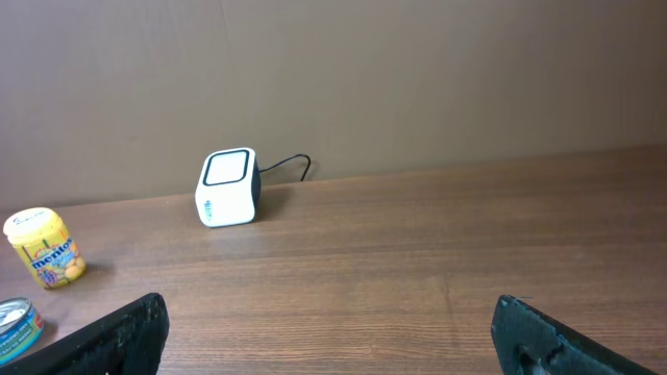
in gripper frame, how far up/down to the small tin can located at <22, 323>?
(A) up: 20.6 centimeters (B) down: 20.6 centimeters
(B)
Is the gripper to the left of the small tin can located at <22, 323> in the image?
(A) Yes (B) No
(B)
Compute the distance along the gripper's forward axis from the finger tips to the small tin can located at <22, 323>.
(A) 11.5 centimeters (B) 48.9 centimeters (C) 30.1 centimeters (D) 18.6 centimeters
(D)
